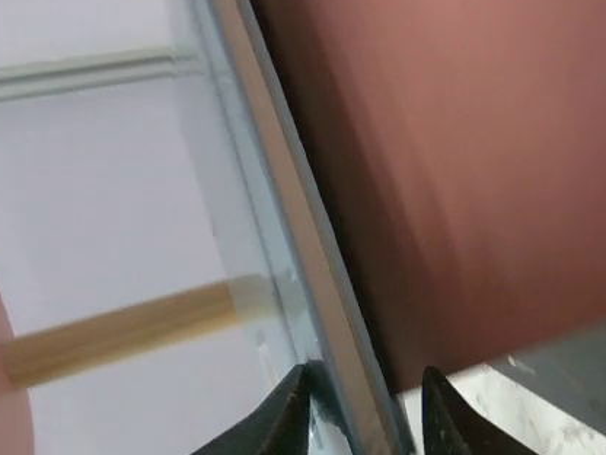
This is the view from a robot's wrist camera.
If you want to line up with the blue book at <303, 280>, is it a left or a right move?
I'd say left.
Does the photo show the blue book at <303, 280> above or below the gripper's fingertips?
The blue book at <303, 280> appears above the gripper's fingertips in the photo.
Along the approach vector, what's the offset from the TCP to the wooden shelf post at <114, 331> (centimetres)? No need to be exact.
Approximately 11 centimetres.
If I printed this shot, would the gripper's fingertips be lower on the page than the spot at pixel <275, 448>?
No.
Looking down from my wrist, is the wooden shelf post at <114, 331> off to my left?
yes
